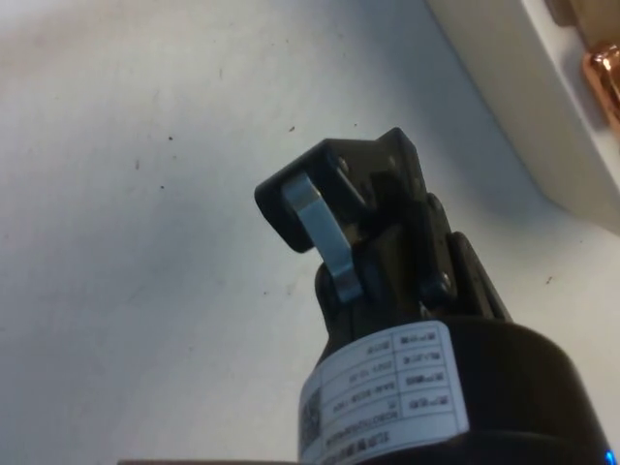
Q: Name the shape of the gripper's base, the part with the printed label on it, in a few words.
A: Round, like a cylinder
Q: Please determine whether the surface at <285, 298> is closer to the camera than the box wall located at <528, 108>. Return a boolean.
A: false
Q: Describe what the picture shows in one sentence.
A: A black robot gripper with a printed white label is over a pale surface dotted with small dark specks, with part of a whitish box and a shiny copper-coloured object at the top right.
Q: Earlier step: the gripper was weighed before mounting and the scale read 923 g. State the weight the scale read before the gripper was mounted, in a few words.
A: 923 g
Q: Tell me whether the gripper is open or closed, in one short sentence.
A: The gripper looks closed.
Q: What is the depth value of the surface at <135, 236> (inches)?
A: around 14.2 inches
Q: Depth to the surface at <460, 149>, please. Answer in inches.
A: around 15.6 inches
